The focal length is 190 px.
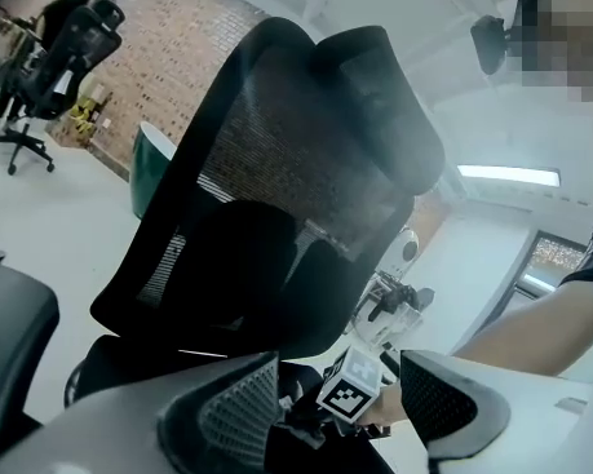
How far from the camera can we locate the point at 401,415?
186 mm

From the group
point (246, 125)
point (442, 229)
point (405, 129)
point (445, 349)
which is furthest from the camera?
point (442, 229)

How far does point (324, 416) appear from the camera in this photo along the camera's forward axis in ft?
0.734

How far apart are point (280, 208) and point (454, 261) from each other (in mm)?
2901

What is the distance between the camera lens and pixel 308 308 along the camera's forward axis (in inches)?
15.74

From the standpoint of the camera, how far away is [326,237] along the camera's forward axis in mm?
370

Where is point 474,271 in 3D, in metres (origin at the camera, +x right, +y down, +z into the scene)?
(2.247, 0.398, 1.808)

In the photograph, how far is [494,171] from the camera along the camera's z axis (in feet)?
4.437

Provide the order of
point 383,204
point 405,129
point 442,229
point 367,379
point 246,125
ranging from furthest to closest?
point 442,229 → point 383,204 → point 405,129 → point 246,125 → point 367,379

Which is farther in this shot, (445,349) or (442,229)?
(442,229)

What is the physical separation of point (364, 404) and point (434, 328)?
2.566m

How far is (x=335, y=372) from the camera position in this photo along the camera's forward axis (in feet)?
0.735

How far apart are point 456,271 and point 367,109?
2.749 metres

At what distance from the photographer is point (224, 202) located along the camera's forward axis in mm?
275

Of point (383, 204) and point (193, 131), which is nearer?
point (193, 131)

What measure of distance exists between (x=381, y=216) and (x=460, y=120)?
2.444 metres

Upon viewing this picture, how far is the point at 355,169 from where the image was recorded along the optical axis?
0.362 metres

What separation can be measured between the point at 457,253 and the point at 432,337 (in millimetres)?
1266

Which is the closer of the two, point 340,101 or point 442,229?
point 340,101

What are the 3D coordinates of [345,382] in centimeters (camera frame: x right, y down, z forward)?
(5.5, 18.5, 20.1)

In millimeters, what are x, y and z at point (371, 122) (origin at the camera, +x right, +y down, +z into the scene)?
(130, -221, 327)

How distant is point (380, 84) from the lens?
11.22 inches

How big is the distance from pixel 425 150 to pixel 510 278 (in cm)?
262.5
